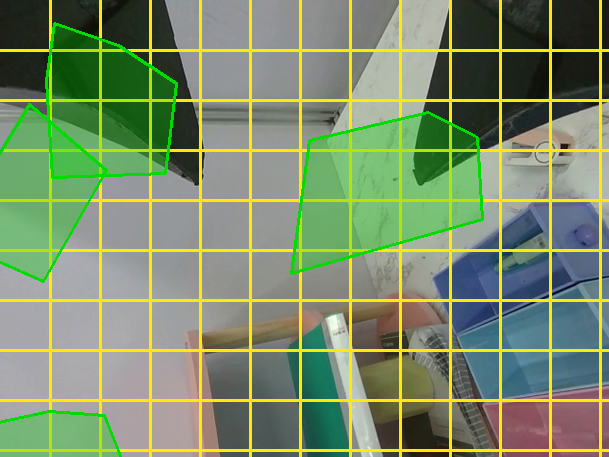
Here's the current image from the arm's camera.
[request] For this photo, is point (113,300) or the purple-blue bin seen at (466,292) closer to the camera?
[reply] purple-blue bin seen at (466,292)
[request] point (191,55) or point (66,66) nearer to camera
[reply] point (66,66)
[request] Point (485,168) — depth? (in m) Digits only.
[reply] 0.459
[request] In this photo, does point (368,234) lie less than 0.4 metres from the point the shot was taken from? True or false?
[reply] False.
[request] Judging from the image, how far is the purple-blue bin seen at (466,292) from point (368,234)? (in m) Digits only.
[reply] 0.292
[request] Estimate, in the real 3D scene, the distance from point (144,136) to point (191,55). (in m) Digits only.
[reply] 0.657
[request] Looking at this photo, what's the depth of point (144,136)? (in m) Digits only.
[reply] 0.094
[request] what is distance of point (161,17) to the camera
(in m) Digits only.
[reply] 0.106
